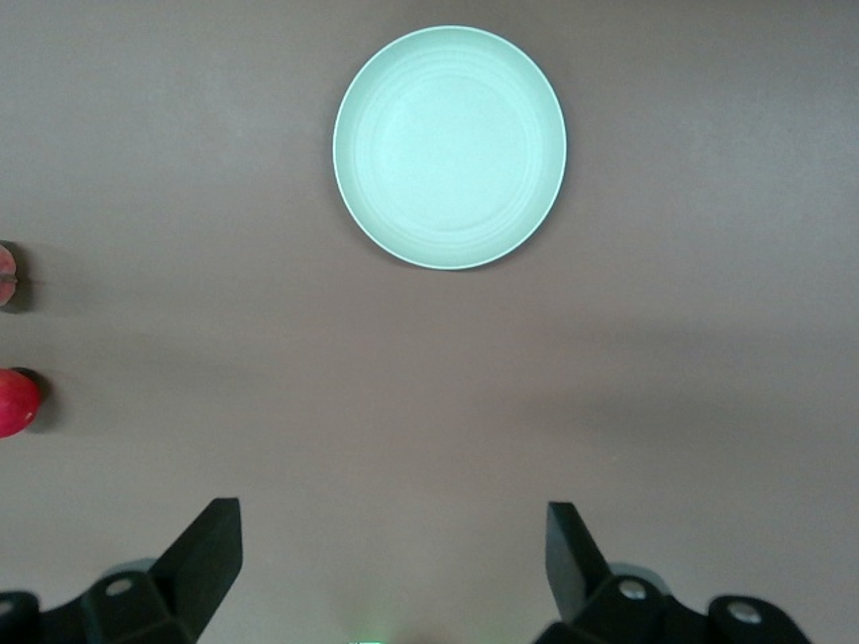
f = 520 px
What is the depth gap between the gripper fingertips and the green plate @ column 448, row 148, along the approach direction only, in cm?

about 38.7 cm

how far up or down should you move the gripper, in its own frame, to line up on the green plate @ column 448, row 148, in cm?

up by 19.5 cm

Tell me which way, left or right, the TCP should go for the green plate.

right

